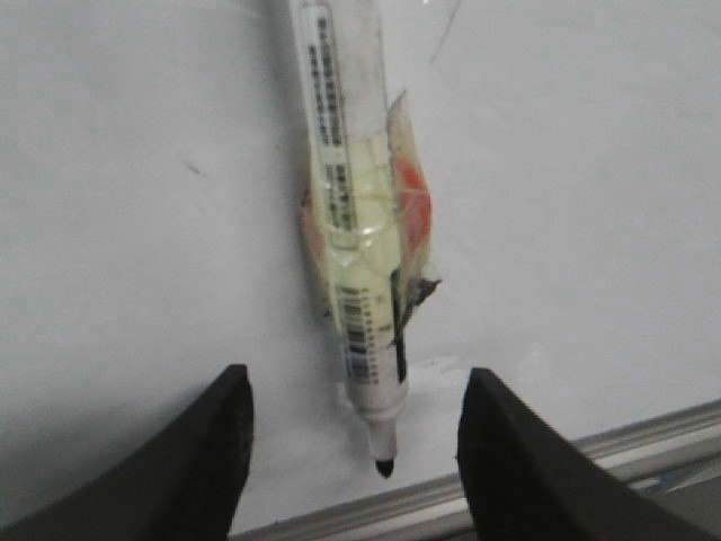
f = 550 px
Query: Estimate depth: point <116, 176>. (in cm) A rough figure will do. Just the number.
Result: 12
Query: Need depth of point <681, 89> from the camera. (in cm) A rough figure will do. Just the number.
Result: 14
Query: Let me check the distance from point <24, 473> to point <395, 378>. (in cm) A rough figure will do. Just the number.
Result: 9
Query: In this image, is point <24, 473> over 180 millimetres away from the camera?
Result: no
